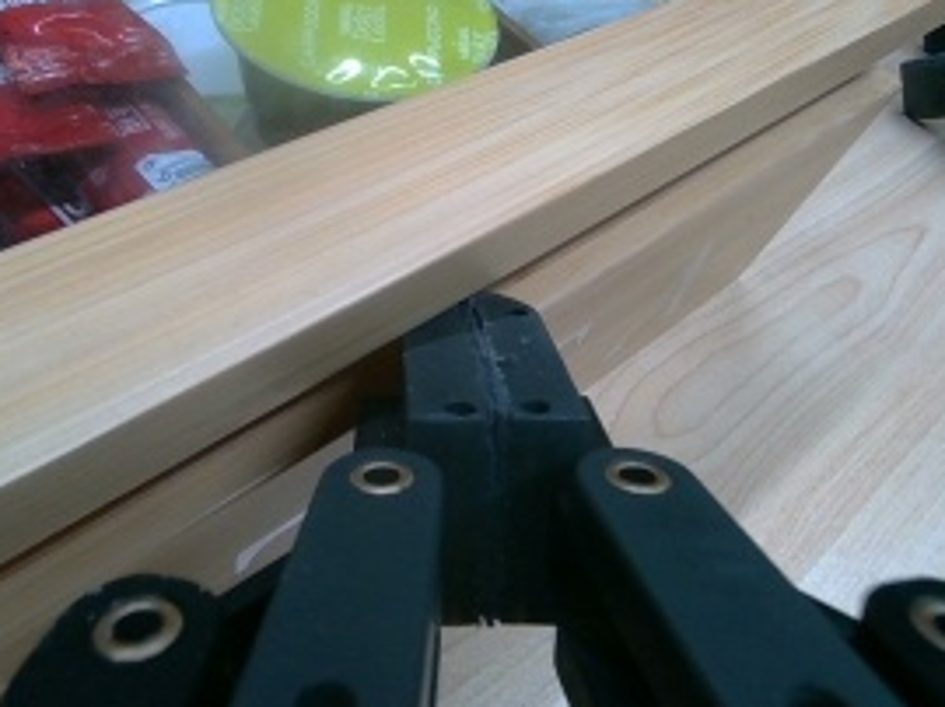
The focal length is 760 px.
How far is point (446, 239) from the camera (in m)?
0.08
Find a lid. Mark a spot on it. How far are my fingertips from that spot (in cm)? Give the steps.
Where the fingertips would meet: at (453, 362), depth ~ 11.4 cm
Lid: at (344, 8), depth ~ 13.6 cm
Ahead = object depth - fingertip depth = 13.6 - 11.4 = 2.2 cm
Right of the fingertips ~ -1.8 cm
Down from the fingertips ~ -6.2 cm
Straight-line distance = sqrt(ahead**2 + right**2 + down**2) = sqrt(2.2**2 + (-1.8)**2 + (-6.2)**2) = 6.8 cm
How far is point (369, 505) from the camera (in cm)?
6.7
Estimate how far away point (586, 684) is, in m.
0.07
